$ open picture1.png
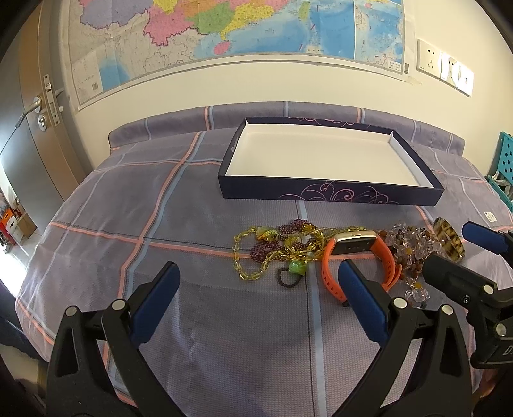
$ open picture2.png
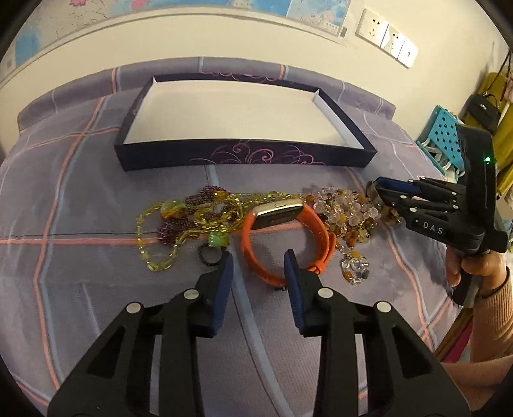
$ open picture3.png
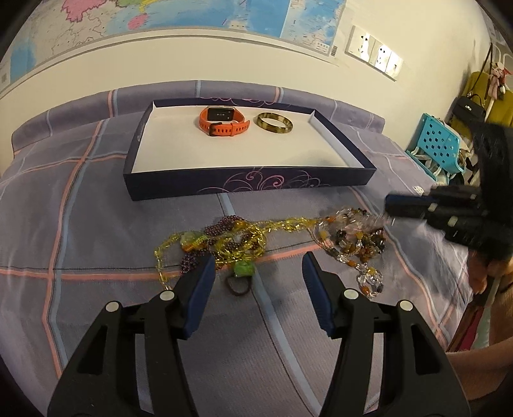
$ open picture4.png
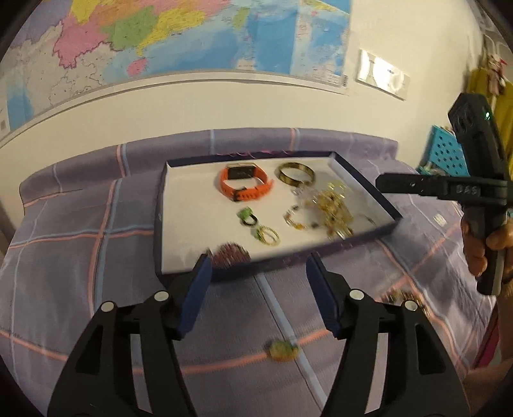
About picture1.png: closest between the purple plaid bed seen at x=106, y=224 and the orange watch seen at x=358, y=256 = the orange watch
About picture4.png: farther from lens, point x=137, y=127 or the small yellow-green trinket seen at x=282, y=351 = point x=137, y=127
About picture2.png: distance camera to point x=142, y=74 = 25.2 cm
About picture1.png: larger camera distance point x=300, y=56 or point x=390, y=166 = point x=300, y=56
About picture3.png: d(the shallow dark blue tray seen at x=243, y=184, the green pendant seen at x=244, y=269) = 8.4 cm
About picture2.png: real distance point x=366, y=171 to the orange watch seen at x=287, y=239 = 16.6 cm
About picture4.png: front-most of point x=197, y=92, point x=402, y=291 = point x=402, y=291
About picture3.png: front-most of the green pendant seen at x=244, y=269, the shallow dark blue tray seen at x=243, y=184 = the green pendant
